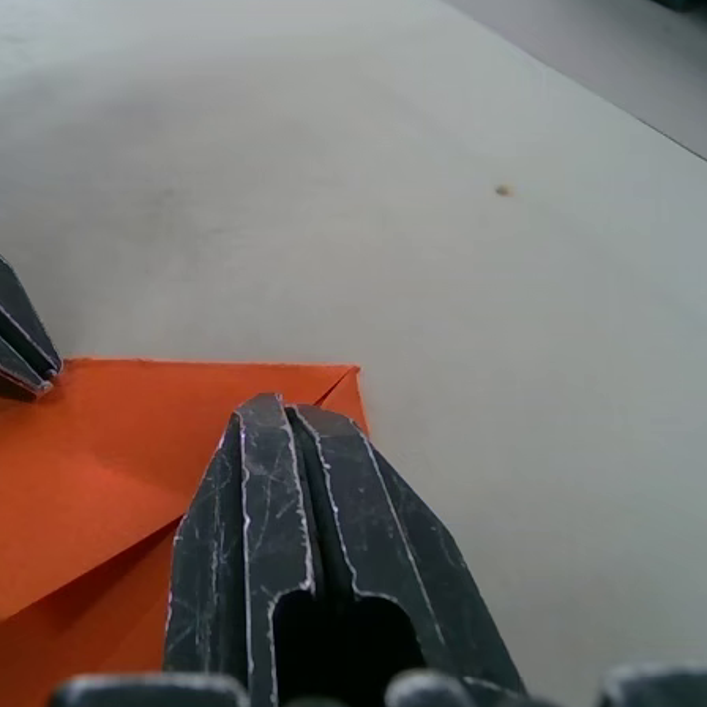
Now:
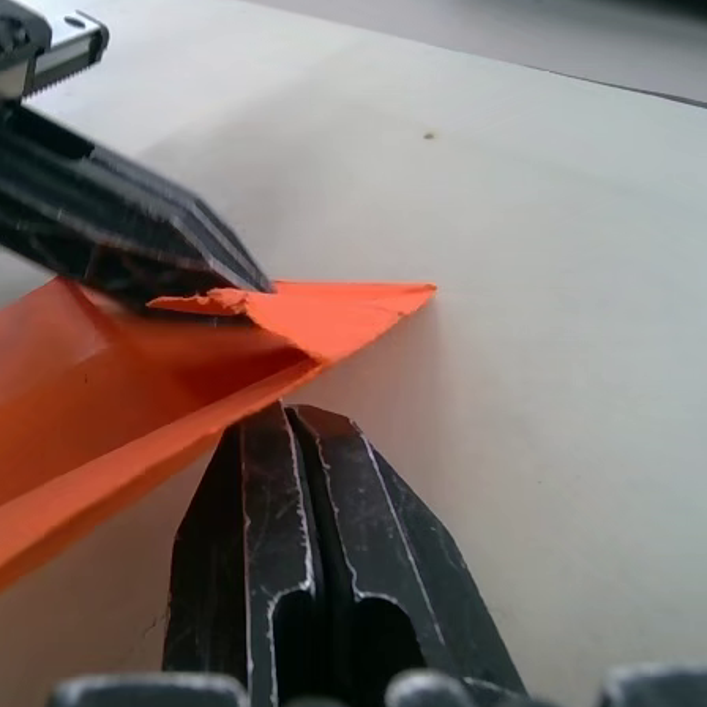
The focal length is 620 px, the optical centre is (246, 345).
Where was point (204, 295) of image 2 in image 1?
moved
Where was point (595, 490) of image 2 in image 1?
out of view
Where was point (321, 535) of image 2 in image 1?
on the gripper
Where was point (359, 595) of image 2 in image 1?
on the gripper
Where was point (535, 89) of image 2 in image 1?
[640, 155]
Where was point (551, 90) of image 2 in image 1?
[659, 163]
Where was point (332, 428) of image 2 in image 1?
on the gripper
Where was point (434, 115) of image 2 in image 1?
[509, 157]
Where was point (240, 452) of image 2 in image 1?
on the gripper
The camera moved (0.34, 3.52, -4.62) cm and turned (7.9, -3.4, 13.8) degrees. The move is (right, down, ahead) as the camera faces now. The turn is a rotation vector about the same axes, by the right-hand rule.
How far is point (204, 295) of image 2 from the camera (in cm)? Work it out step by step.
Same point in image 1: it moved, so can't triangulate
Depth ≈ 12.7 cm
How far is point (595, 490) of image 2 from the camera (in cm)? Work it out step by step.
Same point in image 1: out of view, so can't triangulate
Depth ≈ 11.2 cm
